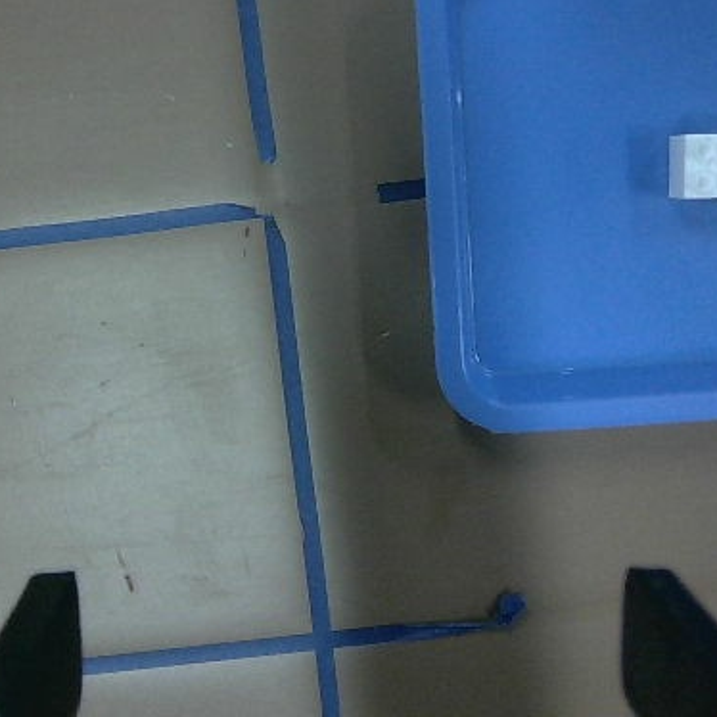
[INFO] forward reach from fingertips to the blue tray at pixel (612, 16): 12 inches
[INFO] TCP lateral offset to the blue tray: right: 6 inches
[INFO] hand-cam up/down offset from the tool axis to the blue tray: up: 6 inches
